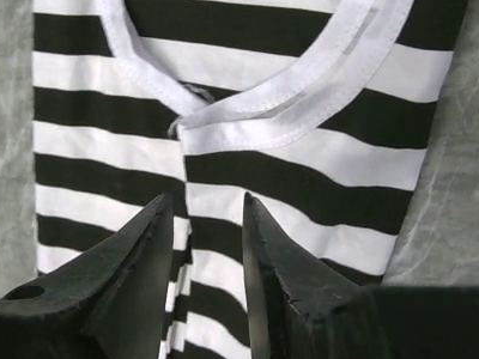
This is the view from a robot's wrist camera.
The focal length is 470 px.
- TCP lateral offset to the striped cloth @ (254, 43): right by 0.019 meters
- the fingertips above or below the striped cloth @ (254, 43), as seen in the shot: below
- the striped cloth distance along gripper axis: 0.086 meters
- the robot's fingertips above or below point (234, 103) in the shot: below
